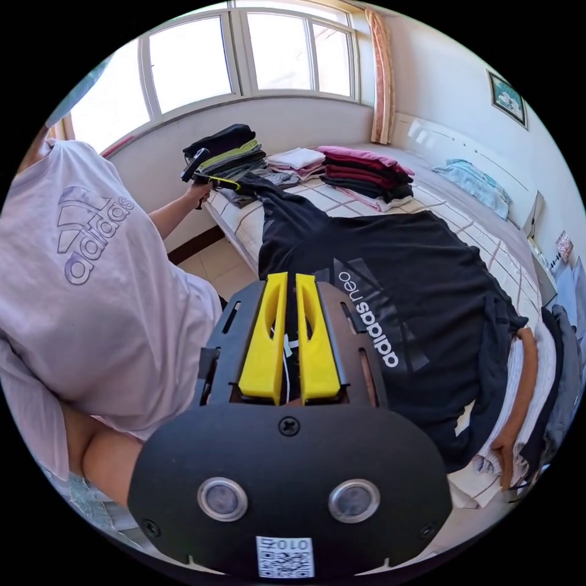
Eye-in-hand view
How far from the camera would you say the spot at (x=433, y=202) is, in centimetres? Somewhere near 75.8 cm.
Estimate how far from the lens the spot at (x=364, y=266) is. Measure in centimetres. Close to 47.9 cm.
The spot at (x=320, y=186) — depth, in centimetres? Estimated at 83.1 cm.
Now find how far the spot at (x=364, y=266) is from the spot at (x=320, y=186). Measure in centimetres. Close to 63.9 cm.
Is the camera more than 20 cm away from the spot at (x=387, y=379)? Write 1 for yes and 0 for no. 1
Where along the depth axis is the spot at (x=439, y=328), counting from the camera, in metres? It's 0.352 m away.
